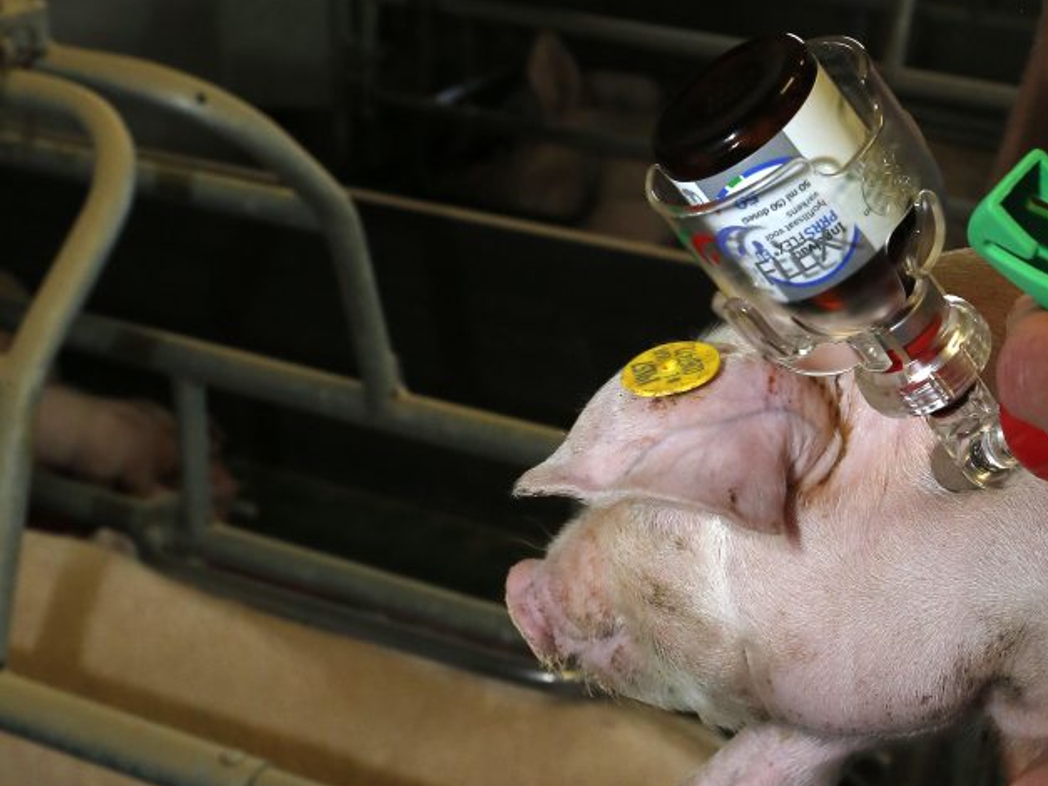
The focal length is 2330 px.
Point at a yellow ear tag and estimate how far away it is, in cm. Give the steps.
Position in the image: (671, 370)
Endpoints: (620, 382), (717, 358)
Size in the image = sqrt((717 - 620)**2 + (382 - 358)**2) = 100 px
Real size ~ 3.0 cm
Depth = focal length * real size / size in the image = 2330 * 3.0 / 100 = 69.9 cm
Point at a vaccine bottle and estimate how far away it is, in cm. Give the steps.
Position in the image: (816, 188)
Endpoints: (712, 64), (876, 321)
Size in the image = sqrt((876 - 712)**2 + (321 - 64)**2) = 305 px
Real size ~ 7.8 cm
Depth = focal length * real size / size in the image = 2330 * 7.8 / 305 = 59.6 cm
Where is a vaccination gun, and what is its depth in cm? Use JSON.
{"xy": [878, 236], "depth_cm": 60.8}
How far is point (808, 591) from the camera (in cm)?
73.2
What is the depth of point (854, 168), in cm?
59.8
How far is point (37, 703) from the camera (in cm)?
98.3
